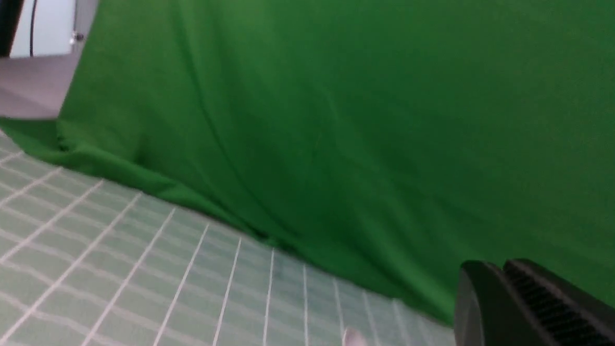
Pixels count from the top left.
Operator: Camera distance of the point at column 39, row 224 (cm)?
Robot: Approx. 45.9 cm
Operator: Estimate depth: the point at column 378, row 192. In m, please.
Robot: Approx. 0.672 m
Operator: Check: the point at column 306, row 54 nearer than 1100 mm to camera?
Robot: Yes
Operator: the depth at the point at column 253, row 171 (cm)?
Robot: Approx. 65.7 cm
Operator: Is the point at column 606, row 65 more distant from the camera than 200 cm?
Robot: No
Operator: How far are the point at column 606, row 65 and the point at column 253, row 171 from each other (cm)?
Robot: Approx. 50.6 cm
